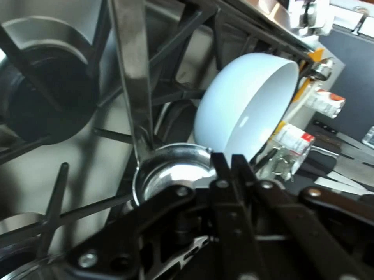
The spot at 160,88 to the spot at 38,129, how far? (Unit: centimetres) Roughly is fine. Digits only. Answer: 14
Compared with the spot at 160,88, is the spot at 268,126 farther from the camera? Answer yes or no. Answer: yes
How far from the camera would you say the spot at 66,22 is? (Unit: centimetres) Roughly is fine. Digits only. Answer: 24
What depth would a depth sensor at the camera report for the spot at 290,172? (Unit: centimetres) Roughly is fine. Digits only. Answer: 123
